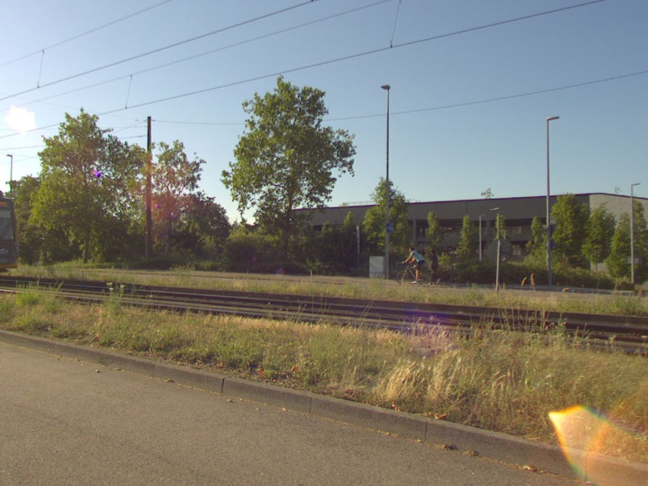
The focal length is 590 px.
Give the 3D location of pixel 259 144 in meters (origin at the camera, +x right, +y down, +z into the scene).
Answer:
(-3.89, -5.77, 35.68)

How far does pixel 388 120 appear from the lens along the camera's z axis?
109 feet

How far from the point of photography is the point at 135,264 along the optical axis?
1842 inches

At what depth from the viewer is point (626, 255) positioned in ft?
180

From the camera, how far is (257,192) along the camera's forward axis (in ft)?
118

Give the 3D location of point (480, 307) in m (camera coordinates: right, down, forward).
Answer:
(3.26, 1.32, 13.43)

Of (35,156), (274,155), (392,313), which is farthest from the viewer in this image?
(35,156)

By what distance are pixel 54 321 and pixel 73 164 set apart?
42.8 metres

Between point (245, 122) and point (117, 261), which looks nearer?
point (245, 122)

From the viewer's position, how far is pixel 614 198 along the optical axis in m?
87.4

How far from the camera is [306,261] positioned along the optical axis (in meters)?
35.2

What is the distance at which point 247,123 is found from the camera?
34163mm

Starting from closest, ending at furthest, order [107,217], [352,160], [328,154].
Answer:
[328,154]
[352,160]
[107,217]

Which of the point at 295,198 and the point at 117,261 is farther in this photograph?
the point at 117,261

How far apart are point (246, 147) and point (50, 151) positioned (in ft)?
70.7

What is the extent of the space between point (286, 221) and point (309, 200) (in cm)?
307

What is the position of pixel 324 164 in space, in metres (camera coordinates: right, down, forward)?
(-0.04, -4.40, 34.89)

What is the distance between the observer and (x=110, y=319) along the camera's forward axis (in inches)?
367

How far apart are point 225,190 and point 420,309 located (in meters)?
24.7

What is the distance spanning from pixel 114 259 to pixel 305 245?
17.7m

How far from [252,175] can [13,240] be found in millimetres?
16213

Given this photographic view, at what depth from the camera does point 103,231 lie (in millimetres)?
46823

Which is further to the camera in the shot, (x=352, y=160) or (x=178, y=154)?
(x=178, y=154)
